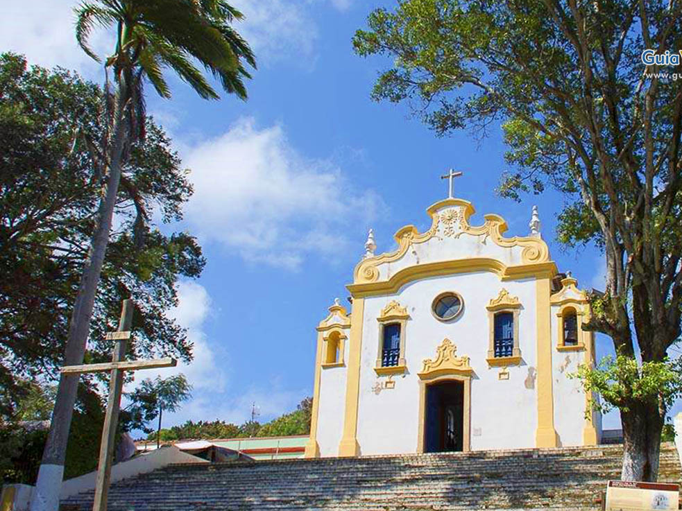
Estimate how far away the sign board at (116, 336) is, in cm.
786.9
